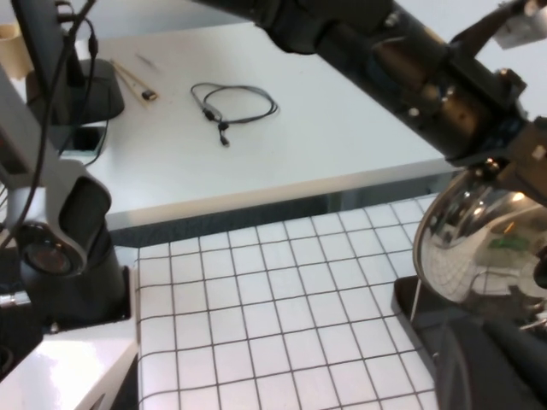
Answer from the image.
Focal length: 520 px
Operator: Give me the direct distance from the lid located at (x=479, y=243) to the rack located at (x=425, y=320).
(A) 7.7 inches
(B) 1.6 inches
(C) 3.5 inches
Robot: (A) 7.7 inches
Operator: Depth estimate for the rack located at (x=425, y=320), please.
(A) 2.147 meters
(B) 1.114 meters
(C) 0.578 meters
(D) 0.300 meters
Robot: (C) 0.578 meters
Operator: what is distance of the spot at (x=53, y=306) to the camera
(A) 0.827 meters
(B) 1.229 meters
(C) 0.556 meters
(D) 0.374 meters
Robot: (C) 0.556 meters
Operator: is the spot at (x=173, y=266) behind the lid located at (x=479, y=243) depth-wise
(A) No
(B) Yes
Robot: (B) Yes
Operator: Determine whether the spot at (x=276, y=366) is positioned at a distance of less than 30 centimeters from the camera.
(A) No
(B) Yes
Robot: (A) No
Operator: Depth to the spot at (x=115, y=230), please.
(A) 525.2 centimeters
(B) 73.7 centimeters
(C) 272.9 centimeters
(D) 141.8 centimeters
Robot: (B) 73.7 centimeters
